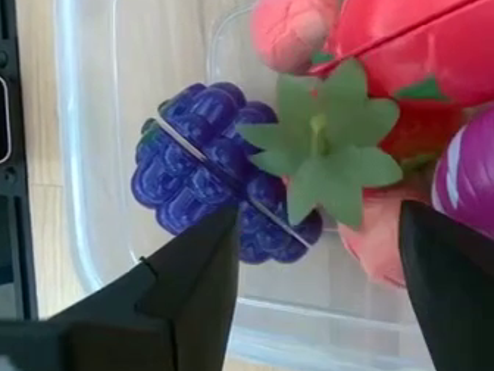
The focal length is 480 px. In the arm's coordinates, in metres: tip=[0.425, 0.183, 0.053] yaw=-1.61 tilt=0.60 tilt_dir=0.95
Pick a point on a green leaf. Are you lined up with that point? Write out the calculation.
Green leaf: at (346, 153)
Where the gripper would land if it went straight down: (332, 213)
Error right in the picture ≈ 0.002 m
Error up in the picture ≈ 0.015 m
Picture right, in the arm's axes = (cos(yaw), sin(yaw)) = (cos(-1.61), sin(-1.61)) = (-0.039, -0.999)
Picture up, in the arm's axes = (-sin(yaw), cos(yaw)) = (0.999, -0.039)
Move = error right × picture right + error up × picture up = 0.002 × (-0.039, -0.999) + 0.015 × (0.999, -0.039) = (0.015, -0.003) m
Goal = tip + move = (0.425, 0.183) + (0.015, -0.003) = (0.440, 0.180) m
Length of the move = √(0.015² + (-0.003)²) = 0.015 m
Lined up (within 0.02 m)? 0.015 < 0.02, so yes
